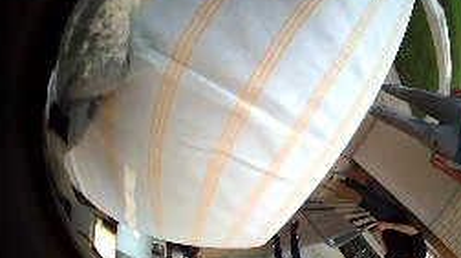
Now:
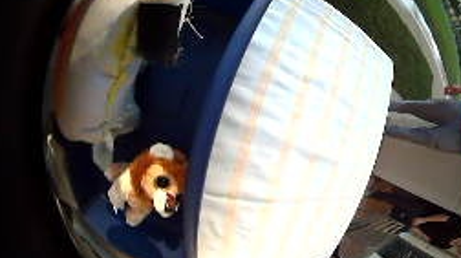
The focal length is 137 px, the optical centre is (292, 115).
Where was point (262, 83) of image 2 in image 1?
out of view
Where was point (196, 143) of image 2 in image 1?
moved
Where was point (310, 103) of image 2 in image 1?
out of view
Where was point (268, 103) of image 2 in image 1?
out of view
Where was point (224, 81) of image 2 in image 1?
moved
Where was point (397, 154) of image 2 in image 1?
[386, 144]
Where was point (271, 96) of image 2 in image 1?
out of view
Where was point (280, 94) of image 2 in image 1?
out of view
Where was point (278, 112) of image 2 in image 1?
out of view
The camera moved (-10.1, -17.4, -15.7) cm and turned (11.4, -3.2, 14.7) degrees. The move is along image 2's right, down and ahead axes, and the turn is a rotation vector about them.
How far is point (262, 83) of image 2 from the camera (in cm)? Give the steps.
In image 1: out of view, so can't triangulate
Depth by eye ≈ 19.6 cm
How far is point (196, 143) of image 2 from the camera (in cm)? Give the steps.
In image 1: it moved, so can't triangulate
Depth by eye ≈ 8.4 cm
